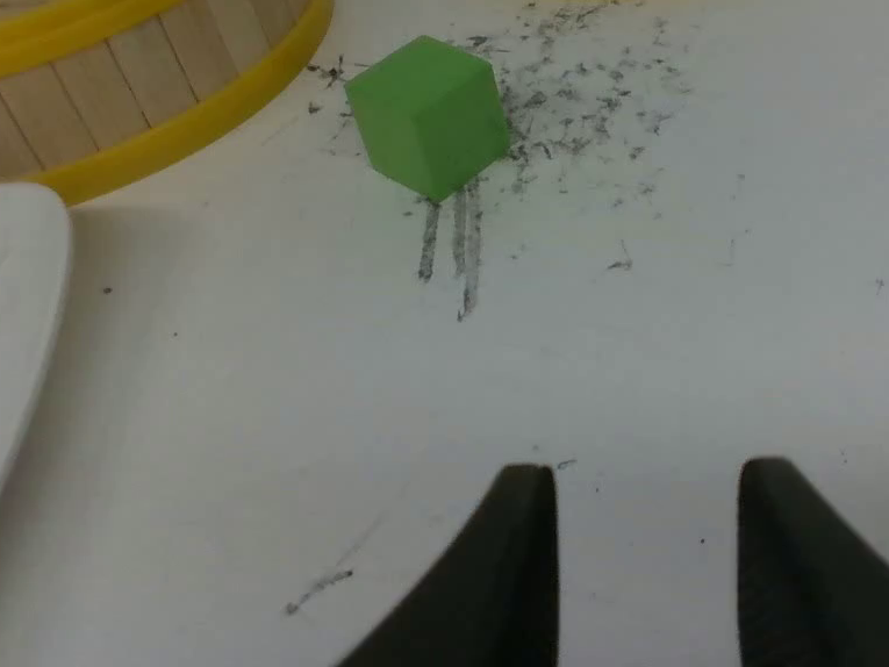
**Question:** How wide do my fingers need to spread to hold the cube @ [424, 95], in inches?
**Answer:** 1.9 in

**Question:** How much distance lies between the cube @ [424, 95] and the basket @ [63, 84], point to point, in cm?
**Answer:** 11.7 cm

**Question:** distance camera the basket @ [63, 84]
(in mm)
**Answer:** 332 mm

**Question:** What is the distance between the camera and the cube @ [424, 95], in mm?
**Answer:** 317 mm

